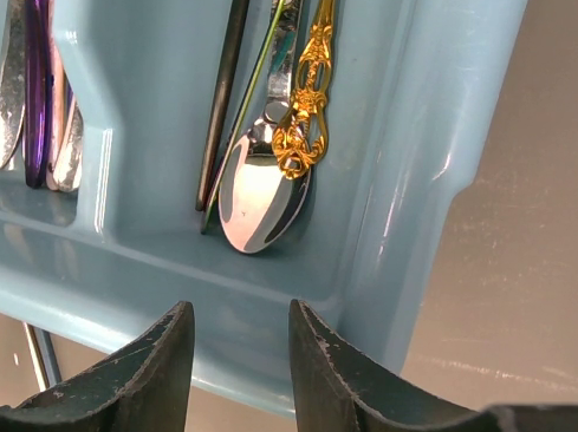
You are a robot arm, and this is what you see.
Measured sideways from the fingers, the position of the gold spoon handle at pixel column 296, row 155 is 0.023 meters right.
Along the gripper's pointing direction, the silver spoon at pixel column 259, row 202 lies ahead of the fingertips by 0.068 meters.
The left/right displacement of the silver spoon at pixel column 259, row 202 relative to the tool tip is 0.007 meters right.
The approach-axis offset between the TCP and the gold spoon handle at pixel column 296, row 155 is 0.082 meters.
